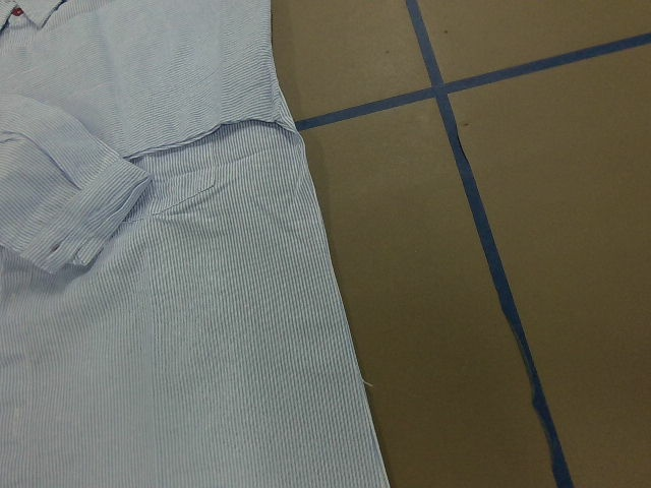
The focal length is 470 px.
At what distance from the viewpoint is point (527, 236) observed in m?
0.351

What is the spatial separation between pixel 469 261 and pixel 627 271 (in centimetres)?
10.8

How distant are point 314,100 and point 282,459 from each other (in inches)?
11.41

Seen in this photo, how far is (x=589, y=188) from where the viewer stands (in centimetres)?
35.5

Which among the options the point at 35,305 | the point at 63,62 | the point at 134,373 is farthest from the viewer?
the point at 63,62

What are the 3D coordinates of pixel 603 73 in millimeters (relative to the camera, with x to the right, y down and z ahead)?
(226, -138, 382)

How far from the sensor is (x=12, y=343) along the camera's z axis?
14.87 inches

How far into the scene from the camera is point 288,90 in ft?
1.379

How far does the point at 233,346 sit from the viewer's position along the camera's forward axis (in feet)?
1.169

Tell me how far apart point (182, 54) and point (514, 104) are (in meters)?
0.305

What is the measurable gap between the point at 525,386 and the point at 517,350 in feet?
0.081

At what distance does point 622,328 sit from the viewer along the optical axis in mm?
323

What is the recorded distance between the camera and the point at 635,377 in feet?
1.024

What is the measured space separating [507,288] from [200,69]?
32.9 centimetres

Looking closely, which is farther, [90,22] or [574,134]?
[90,22]

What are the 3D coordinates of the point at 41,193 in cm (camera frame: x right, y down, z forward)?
(-23.2, -4.0, 38.2)

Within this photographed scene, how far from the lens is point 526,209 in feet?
1.171

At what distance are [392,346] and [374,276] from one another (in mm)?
54

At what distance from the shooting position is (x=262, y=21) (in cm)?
44.0

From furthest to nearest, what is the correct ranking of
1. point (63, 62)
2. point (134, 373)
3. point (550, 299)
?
point (63, 62) > point (134, 373) > point (550, 299)

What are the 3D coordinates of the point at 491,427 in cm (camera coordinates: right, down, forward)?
(11.1, 12.4, 31.6)

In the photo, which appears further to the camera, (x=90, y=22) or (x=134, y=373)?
(x=90, y=22)

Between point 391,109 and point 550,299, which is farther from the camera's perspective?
point 391,109
